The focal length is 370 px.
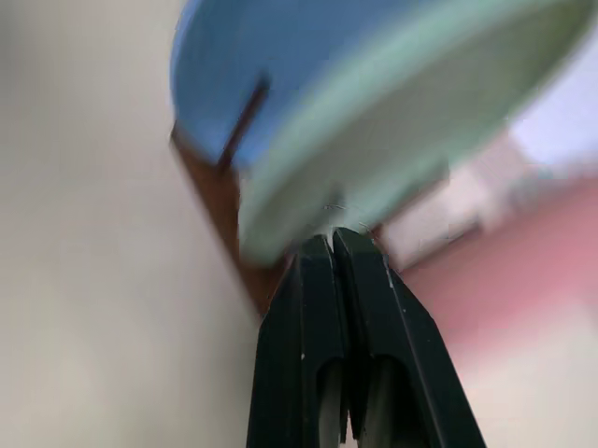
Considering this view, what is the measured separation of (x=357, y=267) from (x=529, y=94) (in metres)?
0.173

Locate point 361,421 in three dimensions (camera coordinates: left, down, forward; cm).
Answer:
(-1.2, 3.5, 6.4)

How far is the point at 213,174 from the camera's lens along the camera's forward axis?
0.797ft

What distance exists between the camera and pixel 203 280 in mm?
216

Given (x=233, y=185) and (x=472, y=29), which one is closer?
(x=472, y=29)

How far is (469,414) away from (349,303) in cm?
2.5

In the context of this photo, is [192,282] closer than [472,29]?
No

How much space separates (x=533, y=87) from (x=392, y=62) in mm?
139

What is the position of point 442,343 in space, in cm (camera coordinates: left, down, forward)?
(-2.5, 2.0, 6.2)

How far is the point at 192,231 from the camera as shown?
229 millimetres

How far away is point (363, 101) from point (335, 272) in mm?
41

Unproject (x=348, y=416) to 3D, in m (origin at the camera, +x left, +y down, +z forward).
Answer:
(-0.010, 0.036, 0.068)

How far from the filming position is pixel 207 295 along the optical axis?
0.213 meters

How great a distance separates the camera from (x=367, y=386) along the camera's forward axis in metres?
0.060

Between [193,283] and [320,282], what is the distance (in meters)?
0.158

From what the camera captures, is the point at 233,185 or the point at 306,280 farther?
the point at 233,185

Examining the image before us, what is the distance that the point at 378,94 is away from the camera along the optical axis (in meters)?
0.087

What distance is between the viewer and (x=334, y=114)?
0.294 ft

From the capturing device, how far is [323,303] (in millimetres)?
65

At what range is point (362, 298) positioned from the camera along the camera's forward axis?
0.211 ft
